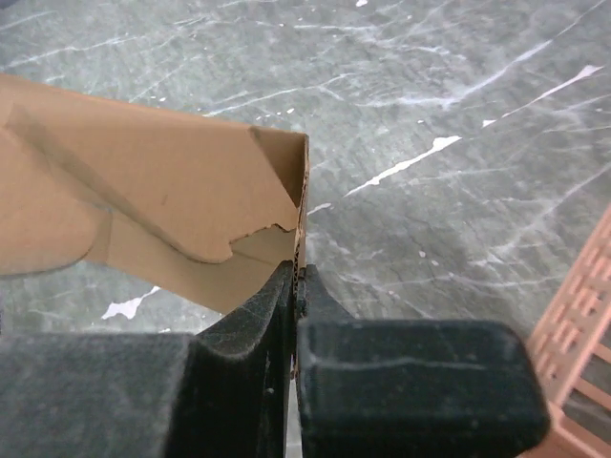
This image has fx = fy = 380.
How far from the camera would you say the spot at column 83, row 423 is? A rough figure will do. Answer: 3 centimeters
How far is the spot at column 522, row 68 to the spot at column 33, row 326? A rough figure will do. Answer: 47 centimeters
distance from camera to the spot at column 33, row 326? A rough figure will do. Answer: 33 centimeters
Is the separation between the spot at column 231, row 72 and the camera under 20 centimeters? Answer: no
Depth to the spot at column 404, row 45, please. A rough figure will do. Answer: 33 centimeters
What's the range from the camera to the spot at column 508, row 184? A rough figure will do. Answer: 27 centimeters
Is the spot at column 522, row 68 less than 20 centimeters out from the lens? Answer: no
